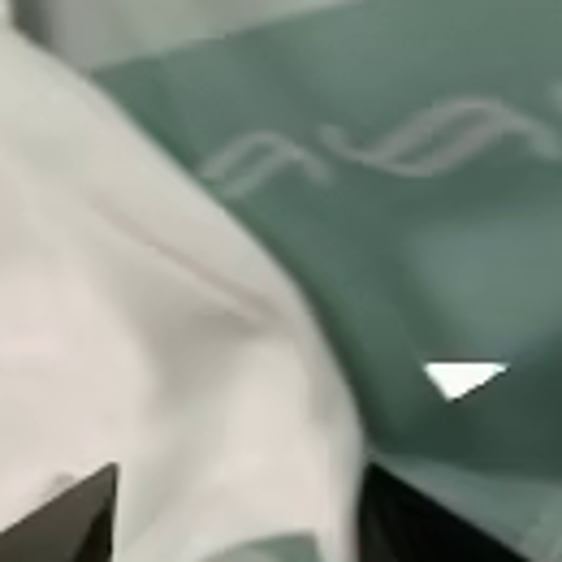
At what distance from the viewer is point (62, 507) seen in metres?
0.16

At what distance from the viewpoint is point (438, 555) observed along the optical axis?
15.2 centimetres

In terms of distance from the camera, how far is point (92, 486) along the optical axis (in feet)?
0.57

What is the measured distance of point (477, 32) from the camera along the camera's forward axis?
0.12 metres

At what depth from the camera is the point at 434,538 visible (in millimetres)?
158

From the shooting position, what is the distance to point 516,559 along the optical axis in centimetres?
14.8

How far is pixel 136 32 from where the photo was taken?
15.8cm

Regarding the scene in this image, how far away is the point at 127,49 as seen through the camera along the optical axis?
16.1 cm

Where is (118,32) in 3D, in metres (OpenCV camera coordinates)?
(-0.026, -0.040, 0.160)

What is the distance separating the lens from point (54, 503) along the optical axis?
0.17 m

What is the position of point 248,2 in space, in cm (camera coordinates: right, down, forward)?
(-0.5, -3.9, 14.1)
